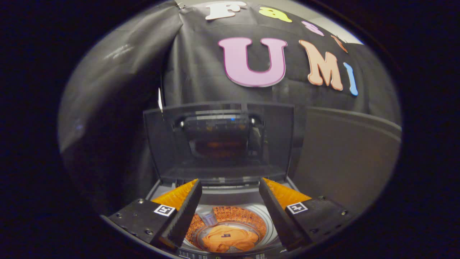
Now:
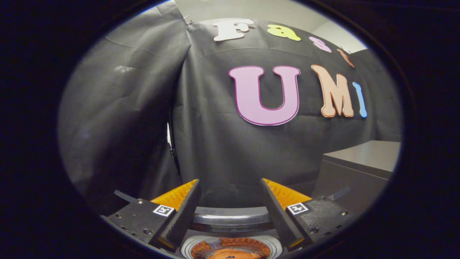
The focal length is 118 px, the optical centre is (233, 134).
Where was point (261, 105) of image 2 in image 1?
[248, 69]
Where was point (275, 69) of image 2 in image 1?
[262, 40]
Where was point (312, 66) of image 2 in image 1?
[299, 41]
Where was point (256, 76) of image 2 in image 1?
[244, 45]
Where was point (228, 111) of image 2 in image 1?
[217, 74]
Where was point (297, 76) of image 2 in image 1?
[283, 47]
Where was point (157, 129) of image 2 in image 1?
[149, 93]
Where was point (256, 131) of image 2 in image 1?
[243, 92]
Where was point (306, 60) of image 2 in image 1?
[294, 36]
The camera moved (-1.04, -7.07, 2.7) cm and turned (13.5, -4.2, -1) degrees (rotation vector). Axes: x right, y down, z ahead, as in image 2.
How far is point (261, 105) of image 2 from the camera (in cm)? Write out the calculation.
Match in image 1: (248, 69)
Lens distortion: too large to triangulate
Estimated depth ≈ 43.8 cm
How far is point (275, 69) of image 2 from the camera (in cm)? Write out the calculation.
Match in image 1: (262, 40)
Lens distortion: too large to triangulate
Estimated depth ≈ 40.0 cm
